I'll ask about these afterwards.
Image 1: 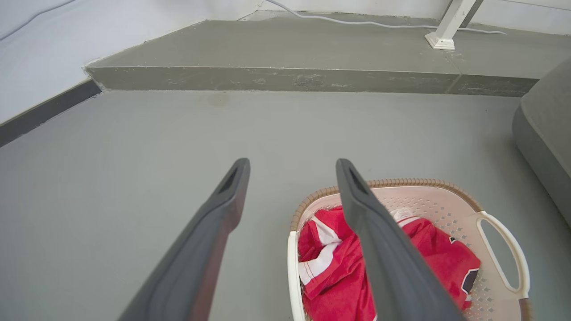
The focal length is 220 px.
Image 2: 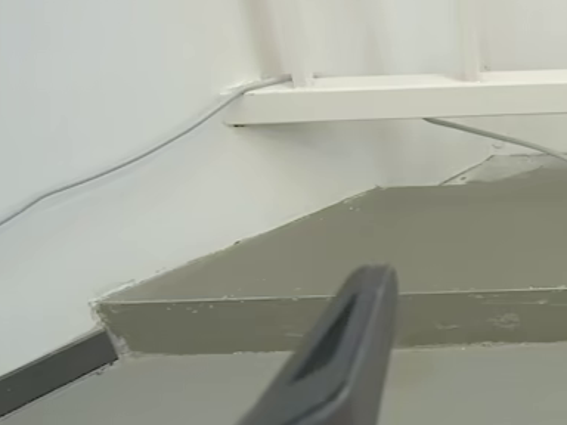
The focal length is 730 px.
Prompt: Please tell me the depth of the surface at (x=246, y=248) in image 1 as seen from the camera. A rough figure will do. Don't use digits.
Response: thirty-nine centimetres

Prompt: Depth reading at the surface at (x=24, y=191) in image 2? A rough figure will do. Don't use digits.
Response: eighty-one centimetres

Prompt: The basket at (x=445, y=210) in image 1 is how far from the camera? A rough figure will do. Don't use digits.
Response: thirty-four centimetres

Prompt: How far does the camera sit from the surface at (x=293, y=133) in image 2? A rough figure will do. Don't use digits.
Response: ninety-two centimetres

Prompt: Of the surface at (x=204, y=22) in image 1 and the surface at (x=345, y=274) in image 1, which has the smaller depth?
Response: the surface at (x=345, y=274) in image 1

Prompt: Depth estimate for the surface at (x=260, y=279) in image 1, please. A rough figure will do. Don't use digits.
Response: thirty-seven centimetres

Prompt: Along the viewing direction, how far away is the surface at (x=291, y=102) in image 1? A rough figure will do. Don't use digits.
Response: sixty centimetres

